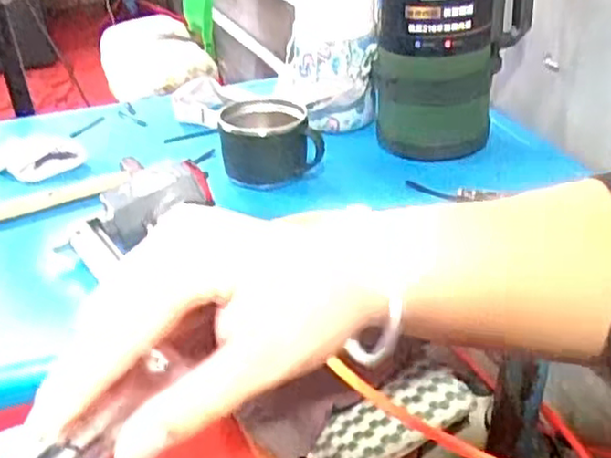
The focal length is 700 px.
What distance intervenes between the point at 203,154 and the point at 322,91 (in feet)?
0.620

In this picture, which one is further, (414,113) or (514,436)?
(514,436)

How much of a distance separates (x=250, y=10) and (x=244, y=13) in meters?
0.059

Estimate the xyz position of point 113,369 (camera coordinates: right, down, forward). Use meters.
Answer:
(-0.181, 0.133, 0.656)

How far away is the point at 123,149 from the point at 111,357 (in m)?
0.441

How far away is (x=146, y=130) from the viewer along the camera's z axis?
1.043m

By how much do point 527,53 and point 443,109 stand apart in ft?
0.543

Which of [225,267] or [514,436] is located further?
[514,436]

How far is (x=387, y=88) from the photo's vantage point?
34.64 inches

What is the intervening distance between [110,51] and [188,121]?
3.939 ft

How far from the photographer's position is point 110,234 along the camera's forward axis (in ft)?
2.360

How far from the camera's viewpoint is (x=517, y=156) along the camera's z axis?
89.9 cm

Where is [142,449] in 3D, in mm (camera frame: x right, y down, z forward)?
(-52, 71, 223)

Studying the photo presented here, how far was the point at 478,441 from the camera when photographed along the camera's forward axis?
1032 millimetres

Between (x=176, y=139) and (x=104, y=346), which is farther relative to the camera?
(x=176, y=139)

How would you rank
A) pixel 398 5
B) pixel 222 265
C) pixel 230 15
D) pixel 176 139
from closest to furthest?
pixel 222 265
pixel 398 5
pixel 176 139
pixel 230 15

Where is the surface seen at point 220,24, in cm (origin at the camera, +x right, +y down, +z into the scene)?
(-31.7, -76.4, 259.7)

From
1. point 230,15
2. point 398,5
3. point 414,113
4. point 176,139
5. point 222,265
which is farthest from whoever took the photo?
point 230,15

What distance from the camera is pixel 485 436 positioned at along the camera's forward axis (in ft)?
3.370

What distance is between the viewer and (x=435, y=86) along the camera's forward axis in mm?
857

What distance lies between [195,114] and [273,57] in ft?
3.789

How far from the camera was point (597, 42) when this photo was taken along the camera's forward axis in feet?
2.835

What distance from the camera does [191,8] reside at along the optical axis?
2.319 metres
